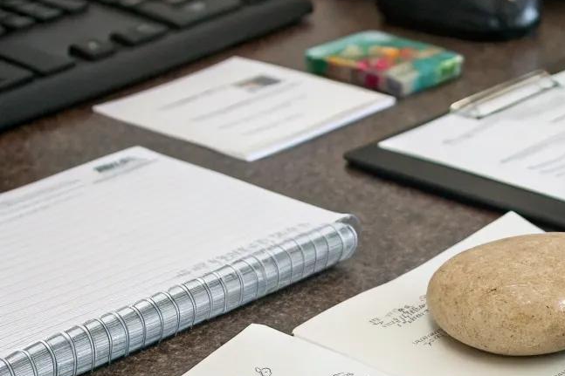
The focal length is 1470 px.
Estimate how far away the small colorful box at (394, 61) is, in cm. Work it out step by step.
Endpoints: (319, 45), (450, 81)
Actual span ≈ 8.8 cm
Span in the image = sqrt((450 - 319)^2 + (81 - 45)^2) = 136 px
Distance from the camera = focal length * actual span / span in the image = 1470 * 8.8 / 136 = 95.1 cm
